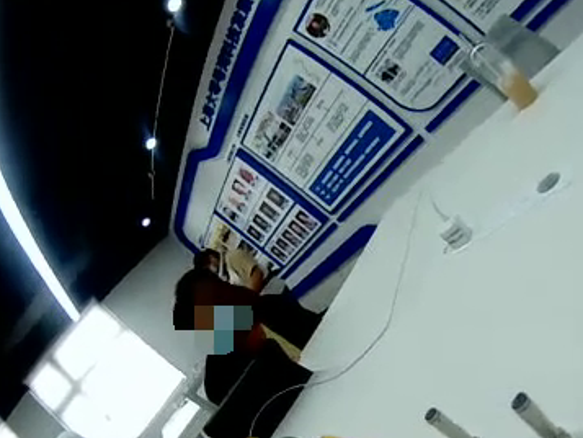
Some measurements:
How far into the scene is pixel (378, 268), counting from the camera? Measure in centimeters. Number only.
80.1

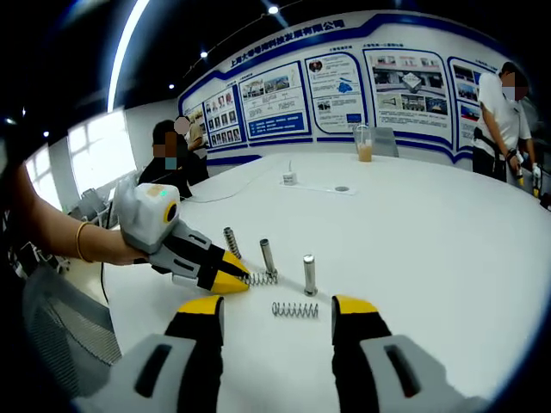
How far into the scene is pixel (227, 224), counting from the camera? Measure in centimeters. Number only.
39.9

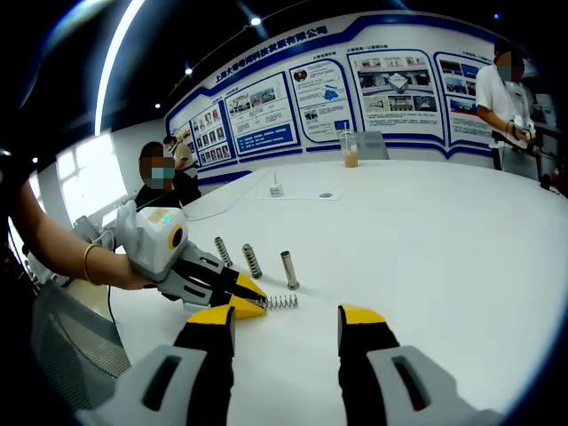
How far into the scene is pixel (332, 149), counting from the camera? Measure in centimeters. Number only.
215.0

